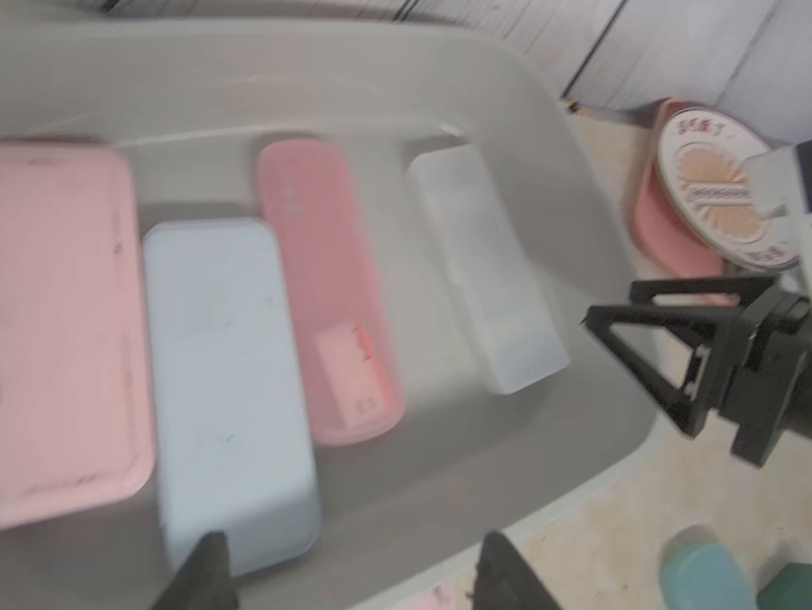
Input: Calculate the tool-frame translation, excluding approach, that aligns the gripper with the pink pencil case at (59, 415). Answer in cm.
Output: 14.7 to the left; 11.1 down
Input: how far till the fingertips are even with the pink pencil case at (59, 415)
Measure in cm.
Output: 14.4
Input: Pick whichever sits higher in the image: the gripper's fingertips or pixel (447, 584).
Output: the gripper's fingertips
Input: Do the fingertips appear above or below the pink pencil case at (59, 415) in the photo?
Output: below
